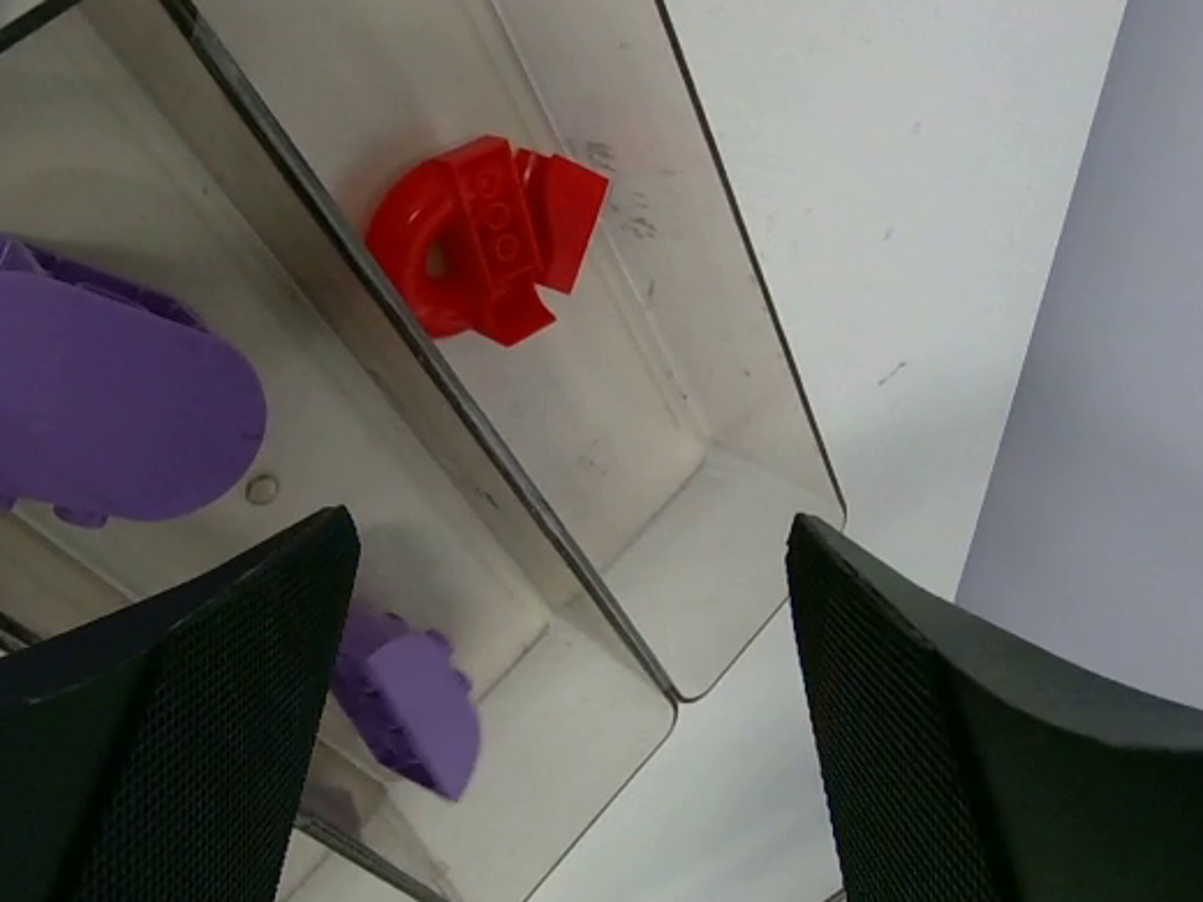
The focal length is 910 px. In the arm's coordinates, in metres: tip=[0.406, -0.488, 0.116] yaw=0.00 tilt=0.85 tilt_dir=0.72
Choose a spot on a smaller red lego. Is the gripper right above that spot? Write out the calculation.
Smaller red lego: pixel (484, 225)
Where the gripper would land: (329, 385)
Error right in the image ≈ 0.031 m
Error up in the image ≈ 0.038 m
Image right, in the arm's axes = (cos(yaw), sin(yaw)) = (cos(0.00), sin(0.00)) = (1.000, 0.000)
Image up, in the arm's axes = (-sin(yaw), cos(yaw)) = (0.000, 1.000)
Move = error right × image right + error up × image up = 0.031 × (1.000, 0.000) + 0.038 × (0.000, 1.000) = (0.031, 0.038) m
Target = tip + move = (0.406, -0.488) + (0.031, 0.038) = (0.437, -0.450) m
Distance to move = √(0.031² + 0.038²) = 0.049 m
Lined up (within 0.02 m)? 0.049 ≥ 0.02, so no
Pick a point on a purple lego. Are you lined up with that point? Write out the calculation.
Purple lego: pixel (399, 688)
Where the gripper would land: (329, 385)
Error right in the image ≈ -0.004 m
Error up in the image ≈ -0.066 m
Image right, in the arm's axes = (cos(yaw), sin(yaw)) = (cos(0.00), sin(0.00)) = (1.000, 0.000)
Image up, in the arm's axes = (-sin(yaw), cos(yaw)) = (0.000, 1.000)
Move = error right × image right + error up × image up = -0.004 × (1.000, 0.000) + (-0.066) × (0.000, 1.000) = (-0.004, -0.066) m
Target = tip + move = (0.406, -0.488) + (-0.004, -0.066) = (0.402, -0.554) m
Distance to move = √((-0.004)² + (-0.066)²) = 0.066 m
Lined up (within 0.02 m)? 0.066 ≥ 0.02, so no
